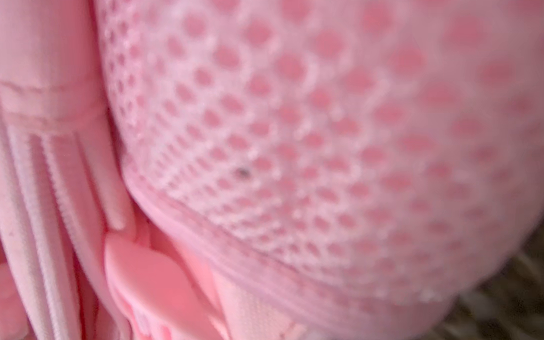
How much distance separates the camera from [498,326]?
0.216ft

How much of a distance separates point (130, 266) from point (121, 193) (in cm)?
1.6

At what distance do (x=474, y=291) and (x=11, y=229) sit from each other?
9.5 centimetres

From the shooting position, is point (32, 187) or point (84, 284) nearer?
point (32, 187)

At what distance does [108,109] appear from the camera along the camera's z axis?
60mm

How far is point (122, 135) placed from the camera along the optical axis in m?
0.060

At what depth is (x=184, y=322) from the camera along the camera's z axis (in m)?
0.071

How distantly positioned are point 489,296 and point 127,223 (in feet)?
0.241

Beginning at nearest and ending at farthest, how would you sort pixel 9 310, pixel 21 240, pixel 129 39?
pixel 129 39
pixel 21 240
pixel 9 310

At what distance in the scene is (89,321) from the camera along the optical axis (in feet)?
0.286

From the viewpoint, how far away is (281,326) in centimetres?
6.3

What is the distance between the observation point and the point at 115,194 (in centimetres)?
6.7

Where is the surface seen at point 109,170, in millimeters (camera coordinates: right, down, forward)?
(-32, 0, 64)

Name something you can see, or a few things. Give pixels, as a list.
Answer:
- mesh pocket [343,98]

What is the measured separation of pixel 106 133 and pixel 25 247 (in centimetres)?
3.3

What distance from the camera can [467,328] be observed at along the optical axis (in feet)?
0.227

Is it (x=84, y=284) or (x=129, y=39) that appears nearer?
(x=129, y=39)

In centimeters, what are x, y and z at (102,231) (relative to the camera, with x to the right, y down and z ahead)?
(-3.8, 1.3, 7.1)
